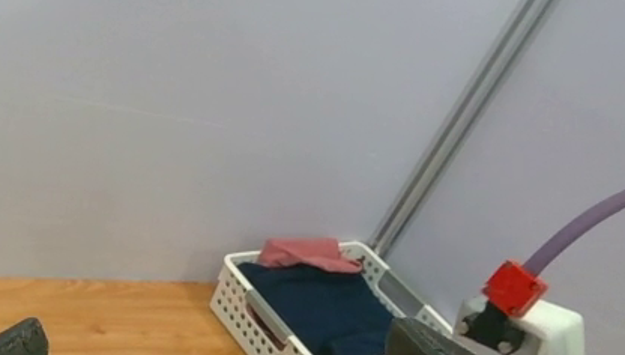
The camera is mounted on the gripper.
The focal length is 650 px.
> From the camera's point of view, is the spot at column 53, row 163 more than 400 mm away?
Yes.
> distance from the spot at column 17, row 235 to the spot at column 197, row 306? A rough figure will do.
Around 254 mm.
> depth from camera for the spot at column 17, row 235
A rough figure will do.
Around 685 mm.
